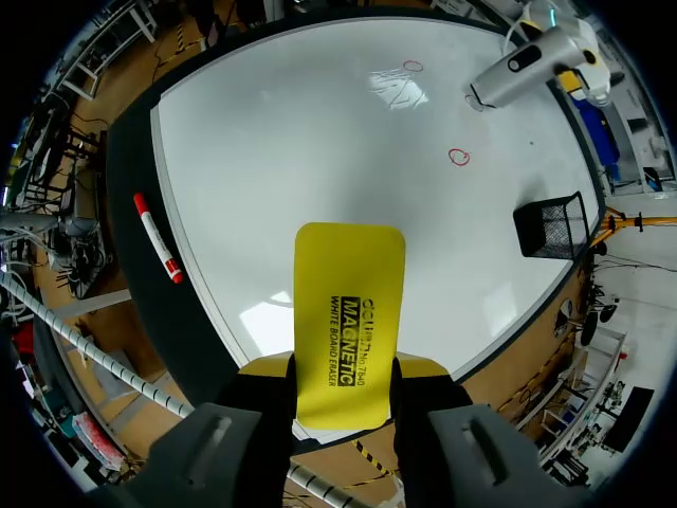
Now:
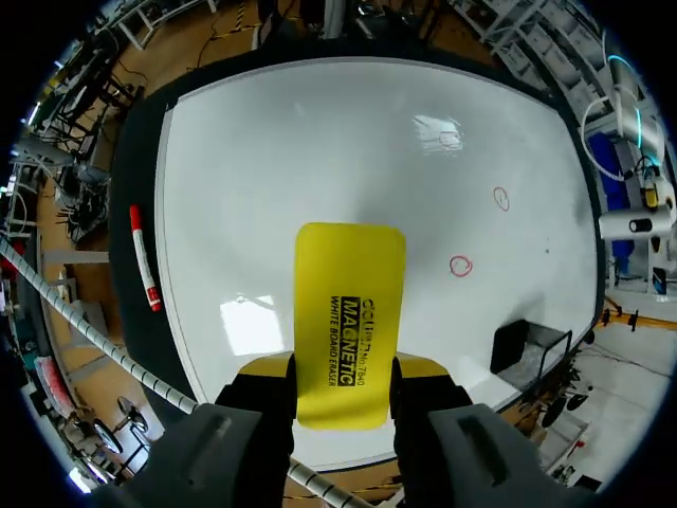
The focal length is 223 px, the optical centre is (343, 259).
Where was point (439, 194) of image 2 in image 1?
[419, 104]
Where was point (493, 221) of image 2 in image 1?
[473, 120]
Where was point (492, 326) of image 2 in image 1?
[508, 211]
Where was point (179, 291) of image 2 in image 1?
[201, 252]
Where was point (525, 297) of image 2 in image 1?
[527, 182]
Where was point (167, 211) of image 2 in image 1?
[175, 184]
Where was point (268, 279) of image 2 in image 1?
[291, 204]
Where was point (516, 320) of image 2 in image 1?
[527, 203]
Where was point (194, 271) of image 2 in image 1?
[214, 225]
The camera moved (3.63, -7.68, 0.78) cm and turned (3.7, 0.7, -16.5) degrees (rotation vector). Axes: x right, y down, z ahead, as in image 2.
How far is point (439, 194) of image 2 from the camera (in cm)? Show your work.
Same point in image 1: (419, 104)
Lens distortion: too large to triangulate
Estimated depth ≈ 23.6 cm
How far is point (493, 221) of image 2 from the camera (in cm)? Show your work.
Same point in image 1: (473, 120)
Lens distortion: too large to triangulate
Estimated depth ≈ 24.5 cm
